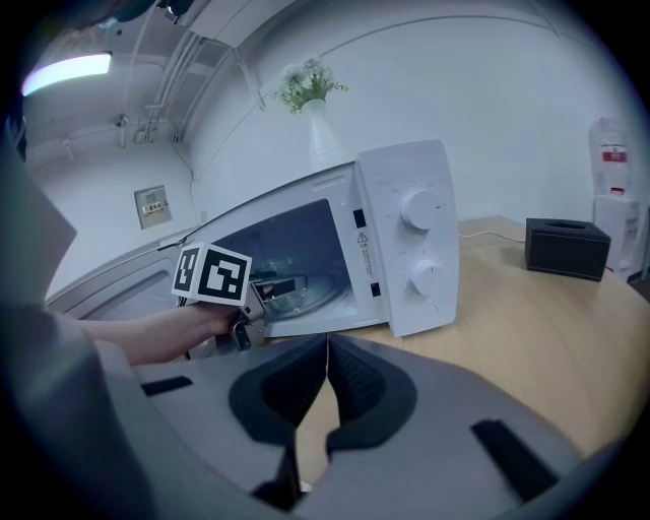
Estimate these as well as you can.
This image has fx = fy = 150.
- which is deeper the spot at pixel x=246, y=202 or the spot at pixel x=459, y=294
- The spot at pixel x=459, y=294.
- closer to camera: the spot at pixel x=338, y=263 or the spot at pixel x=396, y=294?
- The spot at pixel x=396, y=294.
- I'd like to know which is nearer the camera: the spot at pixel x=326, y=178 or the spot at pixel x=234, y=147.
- The spot at pixel x=326, y=178.
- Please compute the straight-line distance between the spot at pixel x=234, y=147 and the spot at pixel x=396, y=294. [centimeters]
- Roughly 192.9 cm.
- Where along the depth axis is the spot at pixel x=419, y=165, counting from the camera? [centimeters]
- Roughly 12.8 cm.
